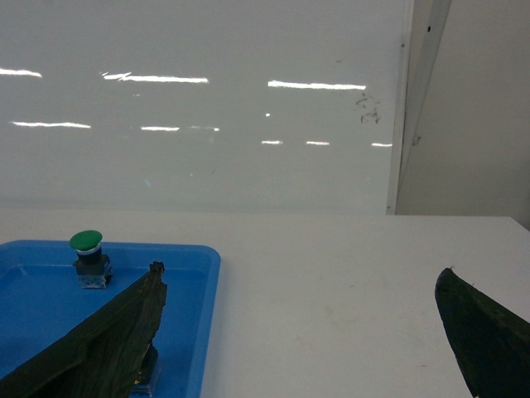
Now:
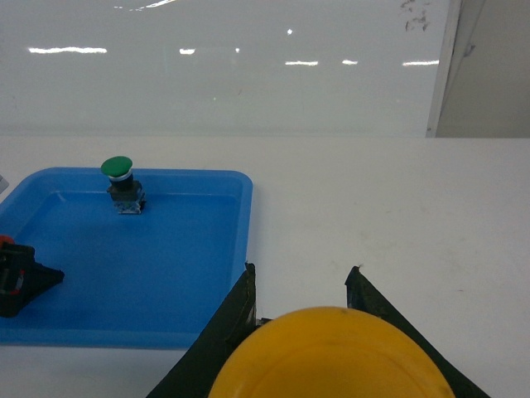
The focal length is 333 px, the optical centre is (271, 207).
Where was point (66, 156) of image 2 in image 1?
[36, 228]
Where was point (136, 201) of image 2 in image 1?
[102, 276]
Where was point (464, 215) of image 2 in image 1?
[424, 289]
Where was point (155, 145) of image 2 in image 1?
[128, 219]
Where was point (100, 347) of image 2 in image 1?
out of view
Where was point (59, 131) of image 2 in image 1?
[32, 203]
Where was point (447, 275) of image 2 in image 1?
[409, 351]
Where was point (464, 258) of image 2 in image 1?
[425, 332]
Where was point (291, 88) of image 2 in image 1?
[261, 168]
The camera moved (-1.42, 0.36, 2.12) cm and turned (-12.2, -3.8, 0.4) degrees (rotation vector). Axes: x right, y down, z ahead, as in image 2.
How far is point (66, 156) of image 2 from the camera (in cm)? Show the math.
Match in image 1: (36, 228)
Lens distortion: small
Corrected for the turn = (36, 228) rotated by (12.2, 3.8, -0.4) degrees = (66, 159)
Disparity in y = 159 - 156 = 3 px, too small to triangulate
Depth ≈ 56.6 cm
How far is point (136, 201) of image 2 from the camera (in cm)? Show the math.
Match in image 1: (102, 276)
Lens distortion: small
Corrected for the turn = (102, 276) rotated by (12.2, 3.8, -0.4) degrees = (132, 204)
Disparity in x = 132 - 136 = -4 px, too small to triangulate
Depth ≈ 43.8 cm
